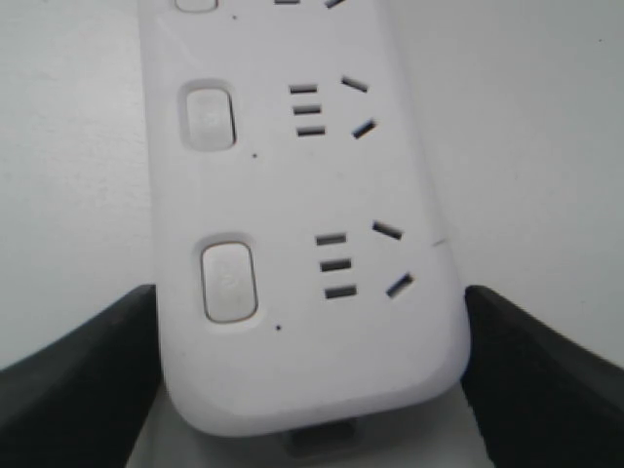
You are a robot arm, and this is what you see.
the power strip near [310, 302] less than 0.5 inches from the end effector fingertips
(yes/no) No
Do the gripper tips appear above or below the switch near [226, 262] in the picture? Below
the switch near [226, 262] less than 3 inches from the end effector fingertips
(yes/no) Yes
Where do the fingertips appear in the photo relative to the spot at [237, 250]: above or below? Below
